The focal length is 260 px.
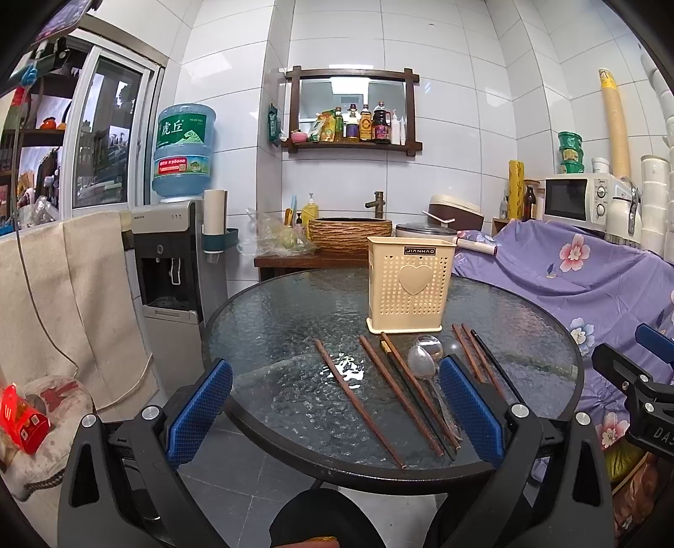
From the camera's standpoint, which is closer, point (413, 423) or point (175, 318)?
point (413, 423)

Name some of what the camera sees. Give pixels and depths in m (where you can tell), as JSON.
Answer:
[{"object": "chopsticks", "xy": [352, 396], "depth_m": 0.282}, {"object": "water dispenser", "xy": [173, 261]}, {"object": "beige towel", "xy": [72, 295]}, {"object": "metal spoon", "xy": [425, 369], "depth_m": 0.312}]

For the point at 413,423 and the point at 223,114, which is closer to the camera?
the point at 413,423

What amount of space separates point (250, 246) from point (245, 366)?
0.77 metres

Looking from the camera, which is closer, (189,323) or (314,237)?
(189,323)

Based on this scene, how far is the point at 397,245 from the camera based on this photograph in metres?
0.39

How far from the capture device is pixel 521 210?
1155 millimetres

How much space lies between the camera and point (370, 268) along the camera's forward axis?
1.452 ft

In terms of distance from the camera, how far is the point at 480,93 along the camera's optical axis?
1.13 meters

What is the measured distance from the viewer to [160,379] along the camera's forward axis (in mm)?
993

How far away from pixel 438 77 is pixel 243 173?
1322 mm

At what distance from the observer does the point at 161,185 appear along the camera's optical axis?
2.610ft

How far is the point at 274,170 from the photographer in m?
1.24

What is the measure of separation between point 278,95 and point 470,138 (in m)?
1.15

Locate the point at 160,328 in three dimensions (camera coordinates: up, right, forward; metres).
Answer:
(-0.190, -0.756, 0.910)

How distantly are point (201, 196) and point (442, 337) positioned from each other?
1.00m

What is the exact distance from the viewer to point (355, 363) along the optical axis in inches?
13.79

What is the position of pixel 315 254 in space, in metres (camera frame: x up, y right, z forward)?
(0.126, -0.091, 1.102)
